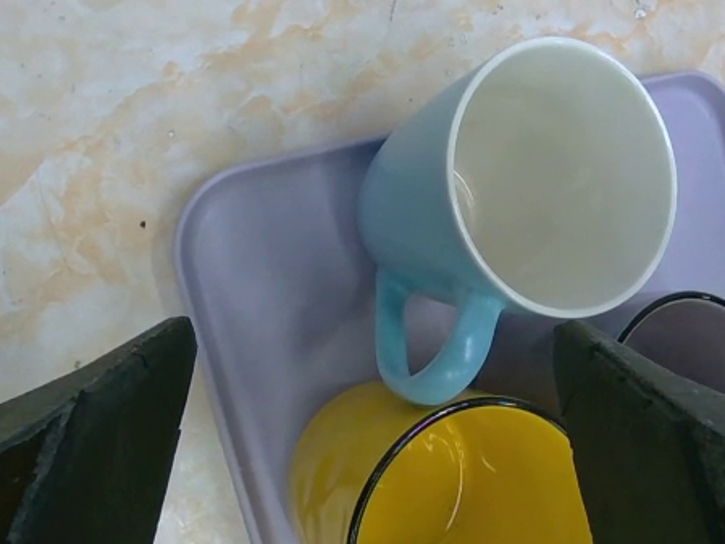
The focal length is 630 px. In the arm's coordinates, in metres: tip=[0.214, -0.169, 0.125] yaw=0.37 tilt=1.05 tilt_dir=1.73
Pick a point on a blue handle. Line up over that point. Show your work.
Blue handle: at (460, 359)
Going straight down, the gripper lands at: (282, 341)
Gap right in the picture ~ 0.032 m
Gap up in the picture ~ -0.006 m
Picture right, in the arm's axes = (cos(yaw), sin(yaw)) = (cos(0.37), sin(0.37)) = (0.932, 0.362)
Picture up, in the arm's axes = (-sin(yaw), cos(yaw)) = (-0.362, 0.932)
Move = gap right * picture right + gap up * picture up = 0.032 * (0.932, 0.362) + (-0.006) * (-0.362, 0.932) = (0.032, 0.006) m
Target = tip + move = (0.214, -0.169) + (0.032, 0.006) = (0.246, -0.163) m
Length of the move = sqrt(0.032**2 + 0.006**2) = 0.033 m
Lined up to begin with (within 0.02 m)? 0.033 >= 0.02, so no
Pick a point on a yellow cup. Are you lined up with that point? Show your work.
Yellow cup: at (438, 517)
Going straight down, the gripper lands at: (282, 341)
Gap right in the picture ~ 0.065 m
Gap up in the picture ~ -0.071 m
Picture right, in the arm's axes = (cos(yaw), sin(yaw)) = (cos(0.37), sin(0.37)) = (0.932, 0.362)
Picture up, in the arm's axes = (-sin(yaw), cos(yaw)) = (-0.362, 0.932)
Move = gap right * picture right + gap up * picture up = 0.065 * (0.932, 0.362) + (-0.071) * (-0.362, 0.932) = (0.086, -0.043) m
Target = tip + move = (0.214, -0.169) + (0.086, -0.043) = (0.300, -0.212) m
Length of the move = sqrt(0.086**2 + (-0.043)**2) = 0.096 m
Lined up (within 0.02 m)? 0.096 >= 0.02, so no
